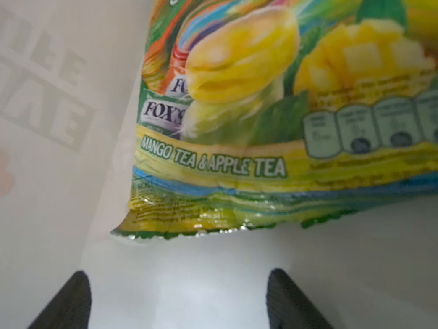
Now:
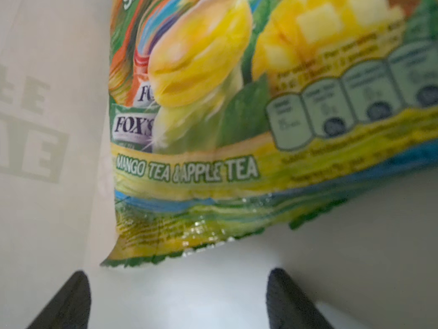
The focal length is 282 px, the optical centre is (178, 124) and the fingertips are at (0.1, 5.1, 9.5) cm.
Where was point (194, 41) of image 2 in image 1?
[238, 48]
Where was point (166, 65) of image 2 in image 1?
[206, 64]
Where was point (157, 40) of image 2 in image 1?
[200, 40]
